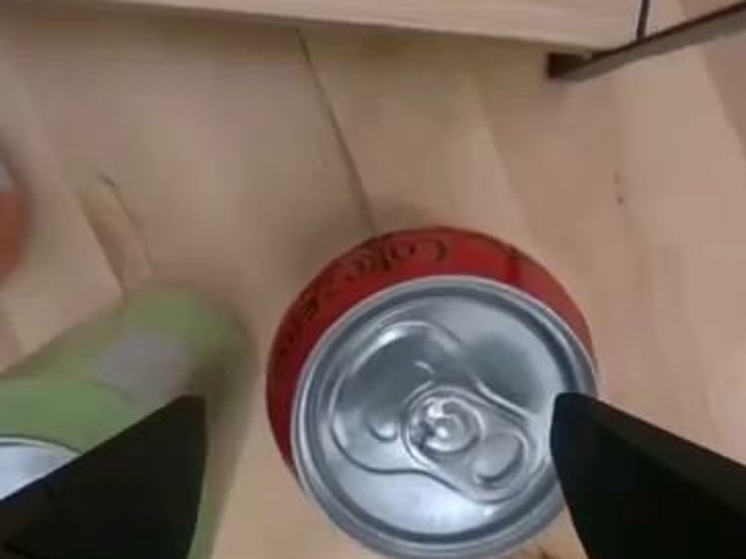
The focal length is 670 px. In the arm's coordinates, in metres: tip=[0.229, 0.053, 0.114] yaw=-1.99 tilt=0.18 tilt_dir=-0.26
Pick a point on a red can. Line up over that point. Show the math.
Red can: at (436, 407)
Where the gripper would land: (383, 392)
Offset right in the image ≈ 0.009 m
Offset up in the image ≈ -0.004 m
Image right, in the arm's axes = (cos(yaw), sin(yaw)) = (cos(-1.99), sin(-1.99)) = (-0.407, -0.913)
Image up, in the arm's axes = (-sin(yaw), cos(yaw)) = (0.913, -0.407)
Move = offset right × image right + offset up × image up = 0.009 × (-0.407, -0.913) + (-0.004) × (0.913, -0.407) = (-0.007, -0.007) m
New position = tip + move = (0.229, 0.053) + (-0.007, -0.007) = (0.222, 0.046) m
Distance to move = √((-0.007)² + (-0.007)²) = 0.010 m
Lined up before moving (within 0.02 m)? 0.010 < 0.02, so yes
